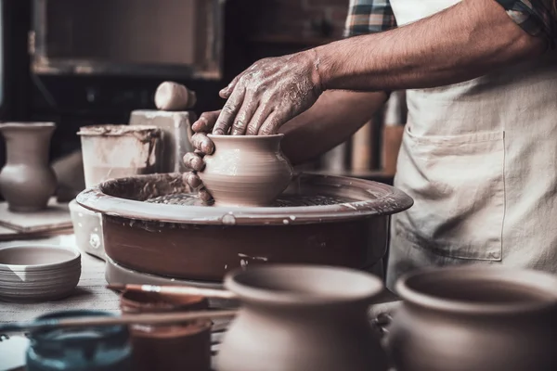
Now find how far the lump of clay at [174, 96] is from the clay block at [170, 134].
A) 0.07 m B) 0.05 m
A

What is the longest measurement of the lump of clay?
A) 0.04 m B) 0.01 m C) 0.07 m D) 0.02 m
C

